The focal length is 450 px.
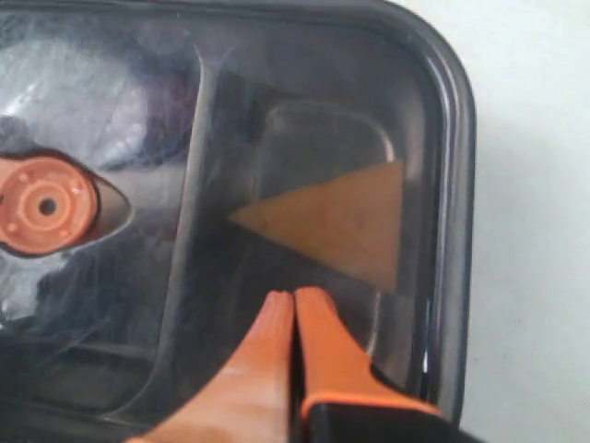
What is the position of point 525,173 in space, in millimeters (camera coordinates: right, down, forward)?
(96, -12, 192)

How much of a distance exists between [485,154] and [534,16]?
0.066 meters

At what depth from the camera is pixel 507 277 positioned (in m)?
0.186

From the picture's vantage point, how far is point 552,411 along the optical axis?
7.02 inches

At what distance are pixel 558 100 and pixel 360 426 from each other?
0.183 m

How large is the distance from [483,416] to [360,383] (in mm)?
135

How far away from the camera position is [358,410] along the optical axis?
0.219 ft

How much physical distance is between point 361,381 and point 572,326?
0.482ft

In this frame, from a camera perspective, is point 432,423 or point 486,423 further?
point 486,423

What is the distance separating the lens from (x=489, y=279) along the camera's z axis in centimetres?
18.7

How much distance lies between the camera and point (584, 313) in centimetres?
18.2

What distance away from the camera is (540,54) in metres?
0.198

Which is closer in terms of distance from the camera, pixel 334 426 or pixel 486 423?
pixel 334 426

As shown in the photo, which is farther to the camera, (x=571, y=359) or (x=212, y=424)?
(x=571, y=359)

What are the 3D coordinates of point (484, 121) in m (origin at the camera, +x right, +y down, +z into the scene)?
(0.081, -0.034, 0.196)

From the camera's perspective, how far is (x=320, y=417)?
2.55 inches

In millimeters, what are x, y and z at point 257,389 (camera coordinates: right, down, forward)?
(-6, 30, 73)

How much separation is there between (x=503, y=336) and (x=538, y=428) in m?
0.036

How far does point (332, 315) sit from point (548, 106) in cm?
15.2

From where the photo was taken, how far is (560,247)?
186mm

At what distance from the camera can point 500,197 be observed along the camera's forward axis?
191 mm
